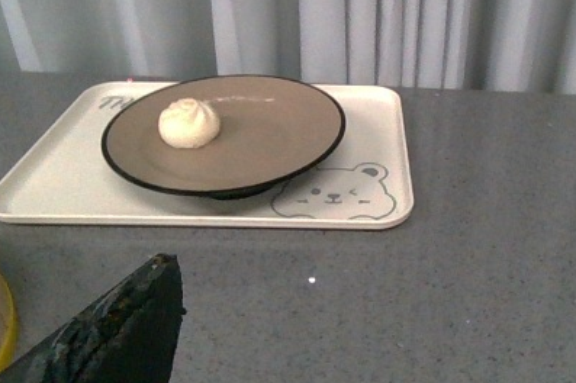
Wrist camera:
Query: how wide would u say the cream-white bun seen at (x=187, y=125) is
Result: 57 millimetres
